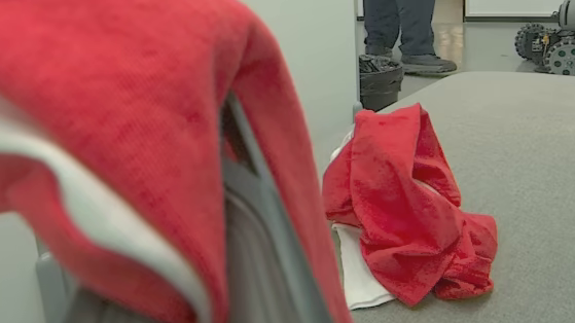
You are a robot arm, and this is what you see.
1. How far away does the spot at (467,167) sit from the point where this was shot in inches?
The image puts the spot at (467,167) at a depth of 29.7 inches.
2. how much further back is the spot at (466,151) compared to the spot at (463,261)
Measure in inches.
The difference in camera distance, the spot at (466,151) minus the spot at (463,261), is 12.3 inches.
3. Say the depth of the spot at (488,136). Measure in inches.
In this image, the depth of the spot at (488,136) is roughly 34.1 inches.
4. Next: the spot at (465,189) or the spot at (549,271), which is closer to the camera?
Looking at the spot at (465,189) and the spot at (549,271), what sits nearer the lens is the spot at (549,271).
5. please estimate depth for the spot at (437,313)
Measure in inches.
Measured from the camera, the spot at (437,313) is 19.4 inches away.
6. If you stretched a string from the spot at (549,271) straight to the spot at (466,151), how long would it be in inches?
The distance from the spot at (549,271) to the spot at (466,151) is 11.3 inches.
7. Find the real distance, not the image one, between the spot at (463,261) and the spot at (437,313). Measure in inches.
Going straight from the spot at (463,261) to the spot at (437,313) covers 1.9 inches.
